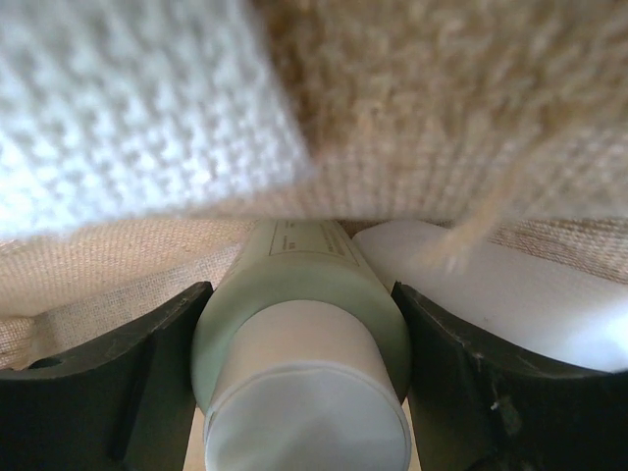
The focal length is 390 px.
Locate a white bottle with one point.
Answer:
(510, 285)

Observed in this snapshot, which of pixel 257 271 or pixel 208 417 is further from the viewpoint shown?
pixel 257 271

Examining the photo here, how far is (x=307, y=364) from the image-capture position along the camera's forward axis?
8.3 cm

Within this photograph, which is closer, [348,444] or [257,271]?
[348,444]

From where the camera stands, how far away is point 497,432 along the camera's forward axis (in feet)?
0.21

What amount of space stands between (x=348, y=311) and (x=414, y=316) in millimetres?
19

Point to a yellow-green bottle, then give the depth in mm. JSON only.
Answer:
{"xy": [294, 285], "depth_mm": 113}

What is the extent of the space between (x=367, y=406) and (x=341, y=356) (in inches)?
0.46

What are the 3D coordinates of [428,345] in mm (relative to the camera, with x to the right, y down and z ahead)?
(30, 27, 98)

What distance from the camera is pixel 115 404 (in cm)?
7.0

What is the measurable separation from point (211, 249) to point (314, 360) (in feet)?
0.55

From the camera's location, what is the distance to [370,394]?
0.267 ft

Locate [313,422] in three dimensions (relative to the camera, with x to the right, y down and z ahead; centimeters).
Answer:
(0.1, 3.9, 8.1)

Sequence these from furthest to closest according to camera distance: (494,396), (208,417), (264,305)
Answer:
1. (264,305)
2. (208,417)
3. (494,396)

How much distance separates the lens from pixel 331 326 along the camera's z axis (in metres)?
0.10

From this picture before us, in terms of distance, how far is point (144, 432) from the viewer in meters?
0.08

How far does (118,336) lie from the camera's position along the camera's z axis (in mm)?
89

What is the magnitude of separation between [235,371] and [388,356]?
47 mm

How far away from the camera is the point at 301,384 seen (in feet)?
0.27
